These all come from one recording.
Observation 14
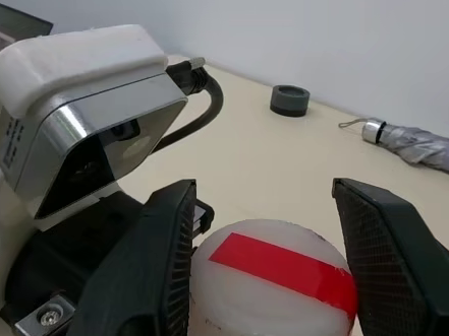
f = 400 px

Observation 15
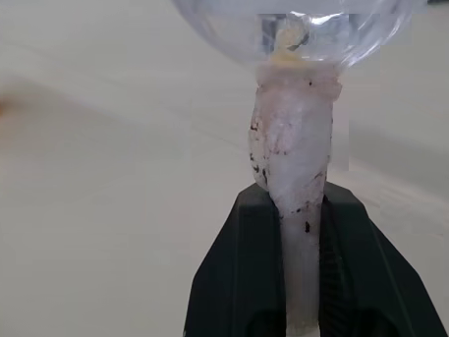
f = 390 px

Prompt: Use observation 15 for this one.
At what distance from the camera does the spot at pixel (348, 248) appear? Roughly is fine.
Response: Approximately 0.07 m.

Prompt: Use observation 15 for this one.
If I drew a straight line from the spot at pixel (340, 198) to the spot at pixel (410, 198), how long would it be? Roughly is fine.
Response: Approximately 0.13 m.

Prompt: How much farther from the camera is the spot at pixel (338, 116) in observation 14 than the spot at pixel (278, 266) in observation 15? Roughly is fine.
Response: 0.64 m.

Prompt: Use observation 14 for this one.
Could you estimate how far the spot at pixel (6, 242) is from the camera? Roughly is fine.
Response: Approximately 0.13 m.

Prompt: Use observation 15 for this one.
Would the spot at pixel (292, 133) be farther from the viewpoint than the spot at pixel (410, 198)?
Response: No.

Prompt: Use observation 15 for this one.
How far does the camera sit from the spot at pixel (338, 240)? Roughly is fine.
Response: Approximately 0.07 m.

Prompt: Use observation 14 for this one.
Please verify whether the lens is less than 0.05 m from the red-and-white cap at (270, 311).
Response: No.

